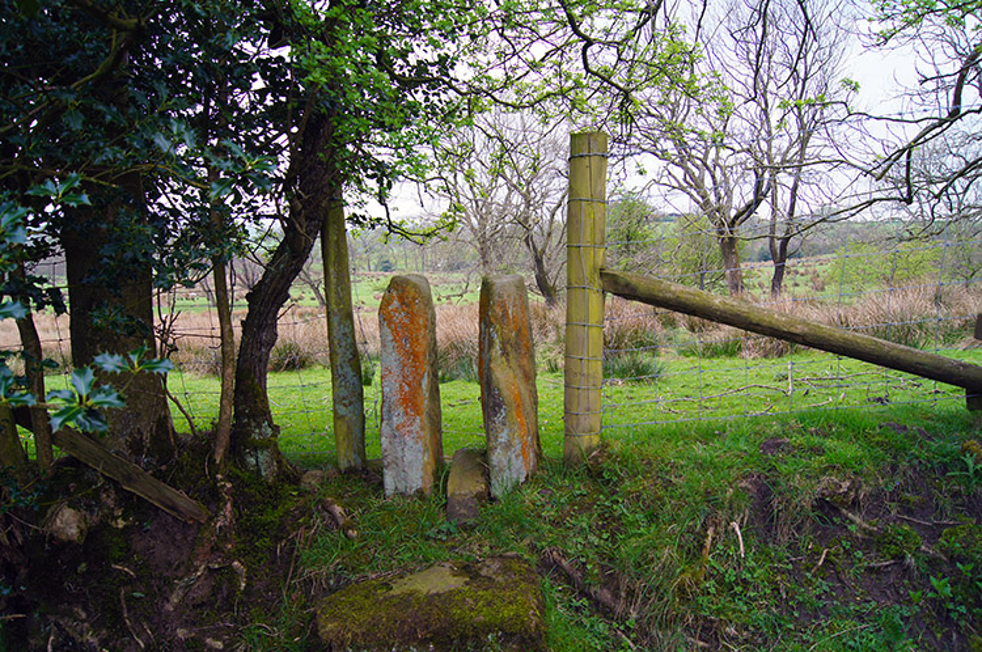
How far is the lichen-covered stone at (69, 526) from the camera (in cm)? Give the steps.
Edge pixels: (49, 515), (86, 532)
True span: about 23.3 cm
Apparent span = sqrt((86 - 49)^2 + (532 - 515)^2) = 41 px
Focal length: about 560 px
Distance from the camera = focal length * true span / apparent span = 560 * 23.3 / 41 = 318.2 cm
